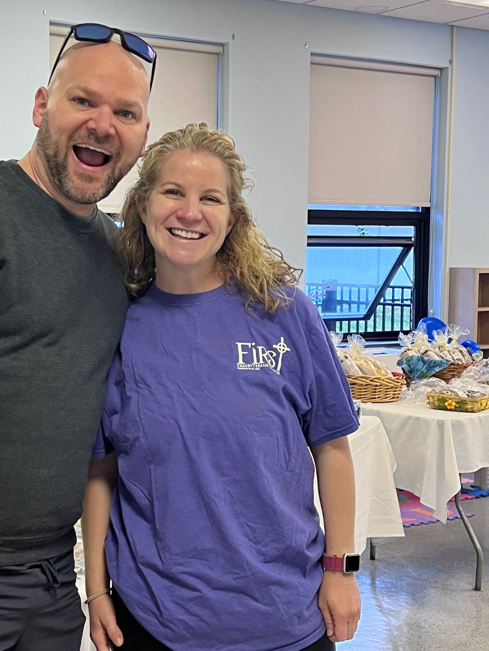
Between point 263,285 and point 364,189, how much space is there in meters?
5.10

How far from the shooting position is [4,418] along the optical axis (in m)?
1.45

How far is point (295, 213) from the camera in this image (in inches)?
243

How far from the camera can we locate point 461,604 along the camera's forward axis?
3782 mm

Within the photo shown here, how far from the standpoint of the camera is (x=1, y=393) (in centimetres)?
144

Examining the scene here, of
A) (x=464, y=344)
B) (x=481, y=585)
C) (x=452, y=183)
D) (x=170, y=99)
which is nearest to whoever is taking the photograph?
(x=481, y=585)

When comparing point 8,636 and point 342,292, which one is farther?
point 342,292

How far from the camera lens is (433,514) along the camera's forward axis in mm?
4154

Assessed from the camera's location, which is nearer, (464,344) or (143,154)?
(143,154)

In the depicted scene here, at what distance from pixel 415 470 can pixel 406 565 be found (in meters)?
0.66

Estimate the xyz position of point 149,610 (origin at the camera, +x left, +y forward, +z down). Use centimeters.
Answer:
(15, 150, 45)

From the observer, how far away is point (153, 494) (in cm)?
151

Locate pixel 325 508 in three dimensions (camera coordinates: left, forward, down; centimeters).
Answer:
(-14, 165, 32)

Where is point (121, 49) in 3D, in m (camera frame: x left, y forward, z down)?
(0.21, 1.64, -0.47)

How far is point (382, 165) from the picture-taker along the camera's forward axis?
663 cm

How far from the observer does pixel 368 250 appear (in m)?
6.78

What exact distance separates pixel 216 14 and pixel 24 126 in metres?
1.42

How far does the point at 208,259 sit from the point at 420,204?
543 centimetres

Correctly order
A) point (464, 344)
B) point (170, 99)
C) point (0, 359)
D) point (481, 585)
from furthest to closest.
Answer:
point (170, 99) > point (464, 344) > point (481, 585) > point (0, 359)

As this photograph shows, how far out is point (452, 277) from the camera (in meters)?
6.89

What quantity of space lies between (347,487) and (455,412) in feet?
7.71

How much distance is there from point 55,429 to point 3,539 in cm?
19

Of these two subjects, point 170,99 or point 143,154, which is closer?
point 143,154
